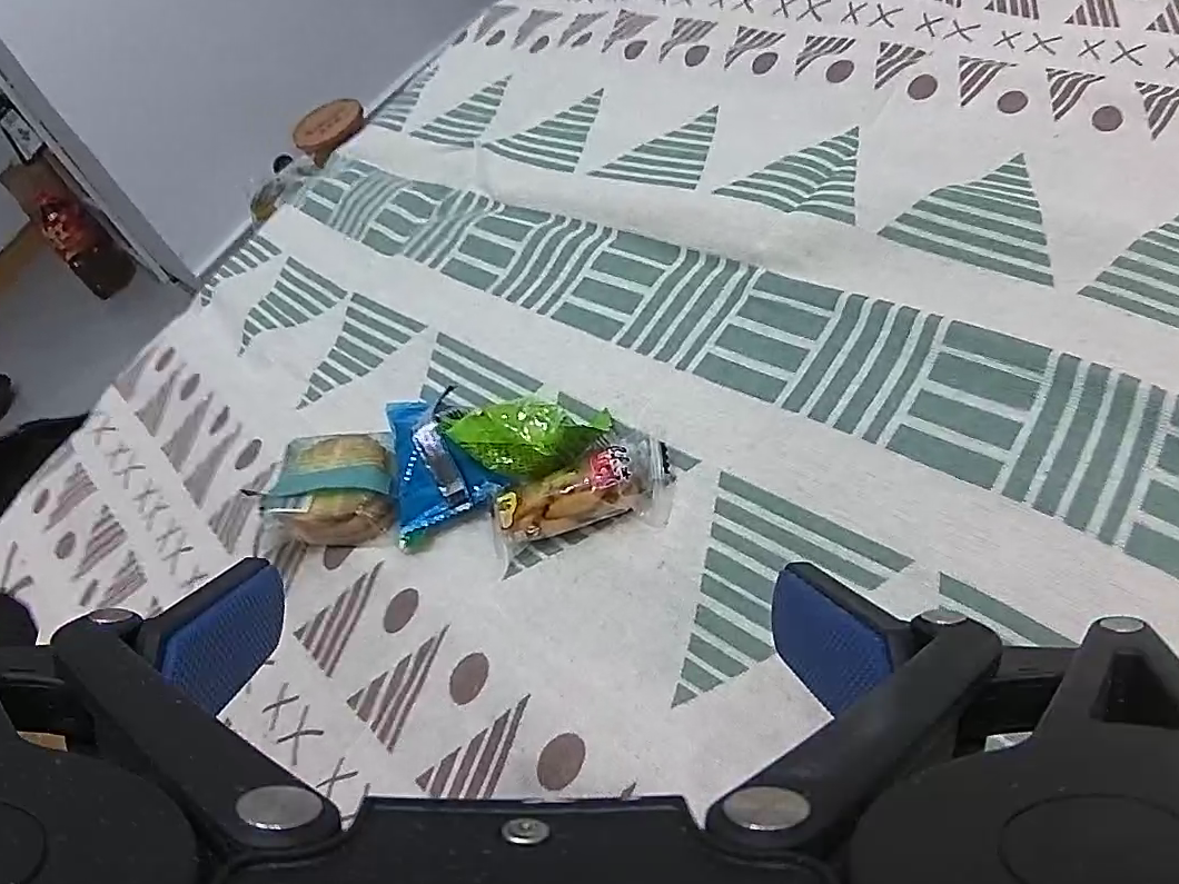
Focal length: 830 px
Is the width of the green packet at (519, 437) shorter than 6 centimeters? Yes.
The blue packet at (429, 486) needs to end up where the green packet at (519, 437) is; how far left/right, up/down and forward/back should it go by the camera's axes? Right 3.4 centimeters, up 2.1 centimeters, back 2.3 centimeters.
